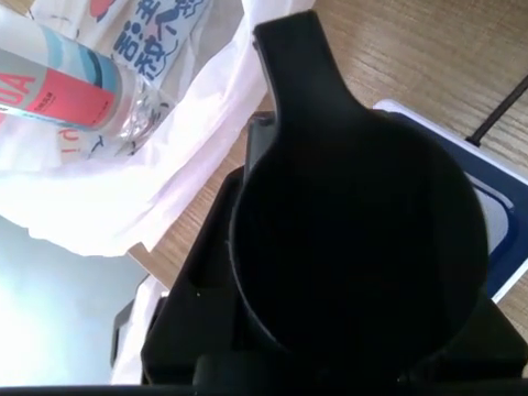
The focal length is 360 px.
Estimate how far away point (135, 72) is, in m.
0.274
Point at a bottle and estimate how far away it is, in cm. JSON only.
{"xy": [3, 66], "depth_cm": 17.8}
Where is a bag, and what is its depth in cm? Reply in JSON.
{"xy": [98, 204], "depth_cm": 22.9}
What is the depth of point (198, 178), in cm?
24.8
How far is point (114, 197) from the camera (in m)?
0.223
